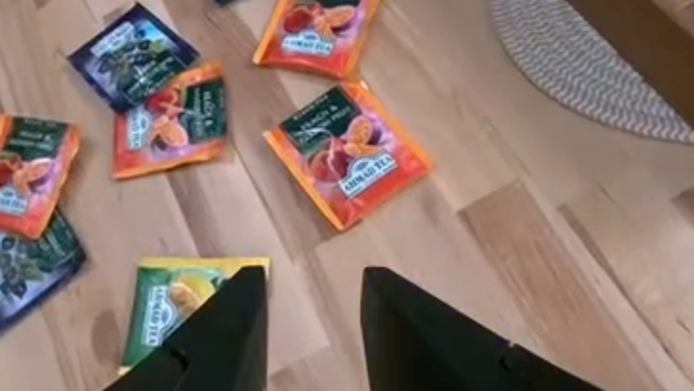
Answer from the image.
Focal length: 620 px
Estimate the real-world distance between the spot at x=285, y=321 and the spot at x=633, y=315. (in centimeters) 16.3 centimetres
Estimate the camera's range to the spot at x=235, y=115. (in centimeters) 37.1 centimetres
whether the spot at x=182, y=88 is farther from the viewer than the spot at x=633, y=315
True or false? True
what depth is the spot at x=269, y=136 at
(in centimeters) 35.9 centimetres
